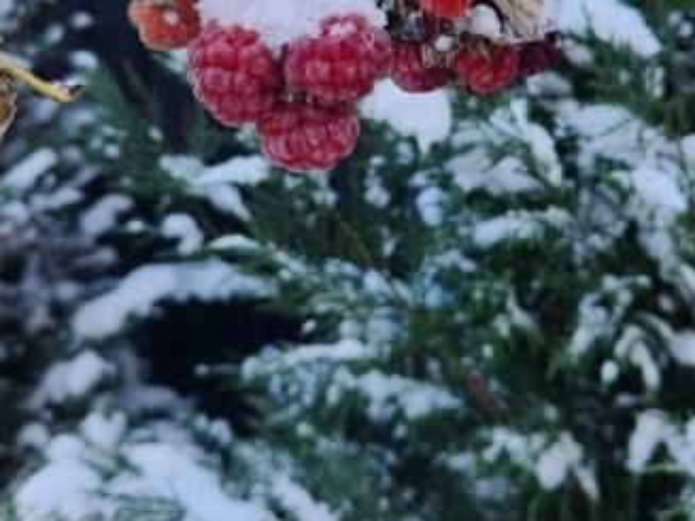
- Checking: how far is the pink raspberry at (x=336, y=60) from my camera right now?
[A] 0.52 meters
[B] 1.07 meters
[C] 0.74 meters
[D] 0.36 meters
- D
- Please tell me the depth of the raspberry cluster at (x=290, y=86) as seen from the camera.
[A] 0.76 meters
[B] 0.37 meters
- B
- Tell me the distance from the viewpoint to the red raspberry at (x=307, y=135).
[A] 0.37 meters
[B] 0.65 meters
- A
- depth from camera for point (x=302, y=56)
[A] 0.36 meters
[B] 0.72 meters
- A
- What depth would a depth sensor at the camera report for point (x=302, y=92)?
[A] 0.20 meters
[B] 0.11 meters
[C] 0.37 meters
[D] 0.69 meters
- C
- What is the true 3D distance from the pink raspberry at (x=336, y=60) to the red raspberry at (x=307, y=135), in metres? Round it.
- 0.02 meters
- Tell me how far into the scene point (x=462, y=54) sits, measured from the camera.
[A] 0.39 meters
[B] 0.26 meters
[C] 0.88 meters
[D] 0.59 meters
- A
